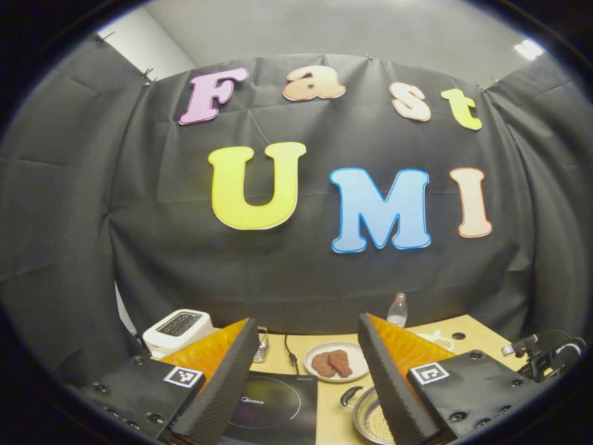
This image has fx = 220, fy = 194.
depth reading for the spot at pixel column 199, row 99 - 0.77 m
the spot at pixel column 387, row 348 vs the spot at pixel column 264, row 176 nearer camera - the spot at pixel column 387, row 348
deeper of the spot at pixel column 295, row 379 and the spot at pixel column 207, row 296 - the spot at pixel column 207, row 296
